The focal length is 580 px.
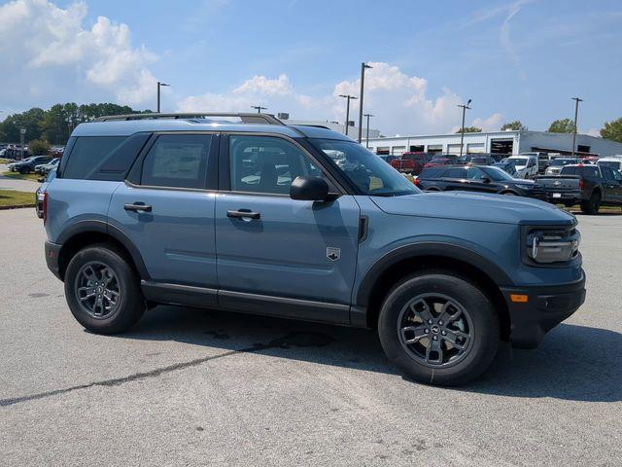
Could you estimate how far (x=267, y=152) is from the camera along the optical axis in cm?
483

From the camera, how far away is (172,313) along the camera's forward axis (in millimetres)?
6277

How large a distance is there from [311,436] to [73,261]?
10.4 ft

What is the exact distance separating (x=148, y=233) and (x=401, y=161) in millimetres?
43677

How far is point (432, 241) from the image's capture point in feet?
13.5

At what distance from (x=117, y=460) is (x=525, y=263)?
2.85 meters

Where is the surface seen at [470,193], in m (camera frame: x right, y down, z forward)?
(1.42, -0.36, 5.19)

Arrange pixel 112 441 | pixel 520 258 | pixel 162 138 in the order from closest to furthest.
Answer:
pixel 112 441
pixel 520 258
pixel 162 138

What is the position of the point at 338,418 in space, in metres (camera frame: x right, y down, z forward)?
(0.17, 1.16, 3.67)

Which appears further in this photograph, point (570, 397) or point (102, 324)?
point (102, 324)

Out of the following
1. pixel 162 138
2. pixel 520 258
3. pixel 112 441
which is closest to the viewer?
pixel 112 441

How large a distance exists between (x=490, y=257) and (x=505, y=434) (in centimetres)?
117

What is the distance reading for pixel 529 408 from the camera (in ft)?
12.7

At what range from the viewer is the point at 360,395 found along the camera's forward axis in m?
4.05

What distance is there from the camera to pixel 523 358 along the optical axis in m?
4.87

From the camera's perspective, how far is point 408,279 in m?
4.30

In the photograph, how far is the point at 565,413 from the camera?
3779 millimetres

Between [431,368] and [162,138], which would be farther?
[162,138]

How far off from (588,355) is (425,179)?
14917 millimetres

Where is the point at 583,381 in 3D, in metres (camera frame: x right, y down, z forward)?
(2.04, 1.11, 4.36)

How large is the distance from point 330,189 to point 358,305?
918mm

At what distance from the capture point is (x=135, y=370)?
4496 millimetres
